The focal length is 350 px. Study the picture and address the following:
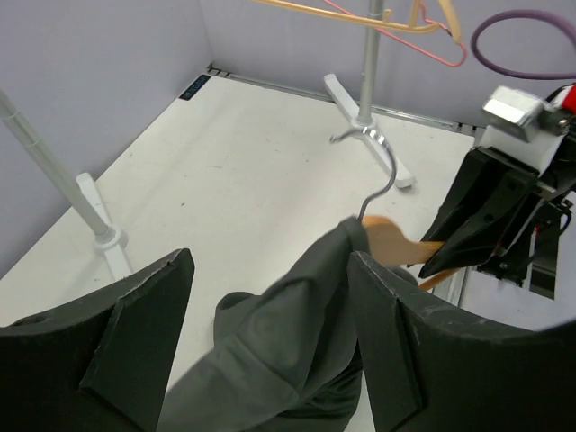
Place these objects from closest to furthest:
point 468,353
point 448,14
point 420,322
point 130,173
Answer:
point 468,353, point 420,322, point 448,14, point 130,173

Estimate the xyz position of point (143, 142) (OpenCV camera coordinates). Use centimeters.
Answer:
(-31.9, -17.8, 81.6)

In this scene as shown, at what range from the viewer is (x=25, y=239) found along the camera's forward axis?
0.673 m

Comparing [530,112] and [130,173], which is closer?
[530,112]

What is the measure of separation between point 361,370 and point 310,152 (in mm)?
444

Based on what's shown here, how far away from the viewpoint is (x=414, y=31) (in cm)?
45.6

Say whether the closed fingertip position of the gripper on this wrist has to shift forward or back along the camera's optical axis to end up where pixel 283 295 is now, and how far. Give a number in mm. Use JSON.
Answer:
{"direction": "forward", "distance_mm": 95}

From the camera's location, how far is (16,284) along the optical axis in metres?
0.630

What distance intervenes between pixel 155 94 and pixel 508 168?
2.534 feet

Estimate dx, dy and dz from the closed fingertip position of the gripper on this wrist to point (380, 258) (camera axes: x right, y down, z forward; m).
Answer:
(0.081, 0.013, 0.121)

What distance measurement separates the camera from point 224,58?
969mm

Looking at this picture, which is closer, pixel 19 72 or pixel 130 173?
pixel 19 72

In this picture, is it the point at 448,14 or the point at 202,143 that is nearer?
the point at 448,14

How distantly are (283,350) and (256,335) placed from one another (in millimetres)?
22

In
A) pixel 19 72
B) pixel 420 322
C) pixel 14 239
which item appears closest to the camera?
pixel 420 322

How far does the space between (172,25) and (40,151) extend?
506 mm

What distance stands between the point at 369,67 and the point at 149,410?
2.157ft

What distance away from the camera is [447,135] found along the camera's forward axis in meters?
0.748

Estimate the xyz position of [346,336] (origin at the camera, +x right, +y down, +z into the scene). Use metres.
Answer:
(0.050, 0.090, 0.271)

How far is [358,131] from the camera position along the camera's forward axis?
75.3cm

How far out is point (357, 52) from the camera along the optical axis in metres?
0.787

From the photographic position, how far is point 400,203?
66.1 centimetres

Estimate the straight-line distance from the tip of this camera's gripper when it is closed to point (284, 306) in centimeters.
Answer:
10.3

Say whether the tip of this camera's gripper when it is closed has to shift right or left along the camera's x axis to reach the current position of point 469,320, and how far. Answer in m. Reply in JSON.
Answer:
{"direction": "right", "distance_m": 0.046}

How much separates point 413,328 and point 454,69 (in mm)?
795

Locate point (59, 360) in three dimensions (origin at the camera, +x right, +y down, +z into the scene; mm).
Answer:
(-41, 26, 64)

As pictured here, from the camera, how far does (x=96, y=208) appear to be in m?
0.692
